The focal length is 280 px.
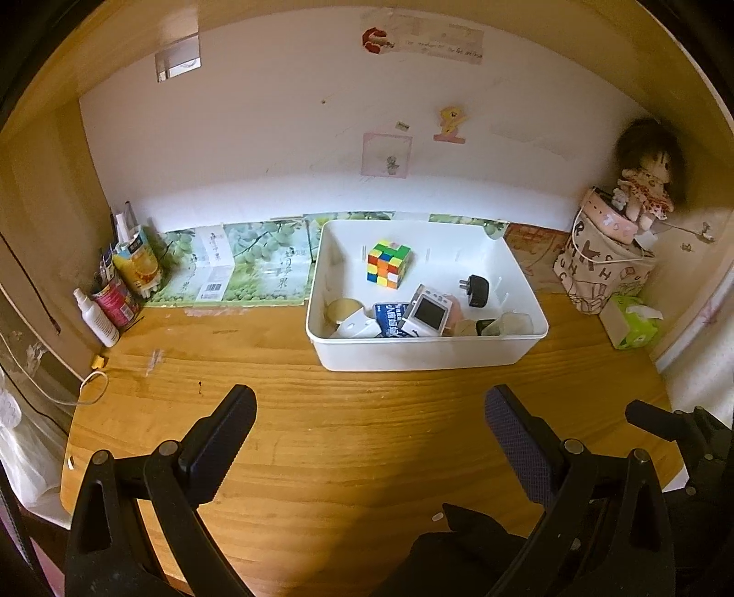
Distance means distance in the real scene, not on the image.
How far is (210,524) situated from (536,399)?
0.46m

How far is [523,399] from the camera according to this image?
0.34 metres

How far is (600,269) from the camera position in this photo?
0.38 m

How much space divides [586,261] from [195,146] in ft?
2.33

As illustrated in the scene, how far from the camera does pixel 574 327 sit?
428mm

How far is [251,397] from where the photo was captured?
10.0cm

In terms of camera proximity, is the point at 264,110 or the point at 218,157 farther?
the point at 218,157

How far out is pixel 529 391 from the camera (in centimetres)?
35.0

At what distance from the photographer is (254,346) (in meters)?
0.39

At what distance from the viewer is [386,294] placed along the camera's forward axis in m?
0.47

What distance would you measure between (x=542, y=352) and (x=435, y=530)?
31.8 cm

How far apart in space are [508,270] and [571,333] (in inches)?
7.13

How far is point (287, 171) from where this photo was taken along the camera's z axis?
385 millimetres

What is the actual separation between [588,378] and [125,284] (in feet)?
2.79

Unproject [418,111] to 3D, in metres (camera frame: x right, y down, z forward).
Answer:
(0.071, -0.275, 0.323)

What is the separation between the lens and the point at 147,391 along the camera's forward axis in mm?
325

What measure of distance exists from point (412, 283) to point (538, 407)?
0.961 ft

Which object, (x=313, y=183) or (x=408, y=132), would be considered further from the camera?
(x=313, y=183)

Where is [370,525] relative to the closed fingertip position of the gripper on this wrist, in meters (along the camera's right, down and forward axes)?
(0.004, 0.204, 0.110)

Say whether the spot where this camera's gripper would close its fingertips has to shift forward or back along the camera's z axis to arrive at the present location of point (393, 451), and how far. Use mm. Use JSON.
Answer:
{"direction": "forward", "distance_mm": 171}

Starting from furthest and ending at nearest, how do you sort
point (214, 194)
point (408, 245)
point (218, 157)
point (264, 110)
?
point (408, 245), point (214, 194), point (218, 157), point (264, 110)

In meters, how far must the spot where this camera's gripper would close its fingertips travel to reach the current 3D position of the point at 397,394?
0.24

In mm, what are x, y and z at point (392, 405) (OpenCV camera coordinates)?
(31, 124, 342)

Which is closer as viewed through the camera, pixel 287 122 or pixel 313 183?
pixel 287 122

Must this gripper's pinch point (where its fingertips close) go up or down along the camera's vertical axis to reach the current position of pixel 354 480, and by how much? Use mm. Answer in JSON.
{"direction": "down", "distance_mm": 162}

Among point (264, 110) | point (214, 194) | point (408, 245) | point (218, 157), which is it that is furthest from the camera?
point (408, 245)

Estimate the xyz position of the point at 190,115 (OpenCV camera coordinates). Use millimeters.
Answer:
(-266, -287, 288)
